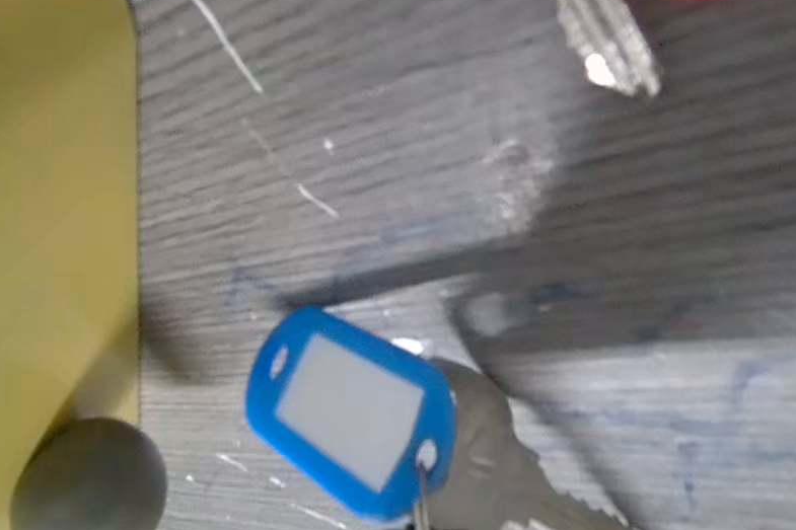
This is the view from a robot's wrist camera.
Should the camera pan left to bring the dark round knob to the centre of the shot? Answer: Yes.
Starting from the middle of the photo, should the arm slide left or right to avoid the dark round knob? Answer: Right.
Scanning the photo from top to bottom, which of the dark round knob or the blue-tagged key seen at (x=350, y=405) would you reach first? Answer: The blue-tagged key.
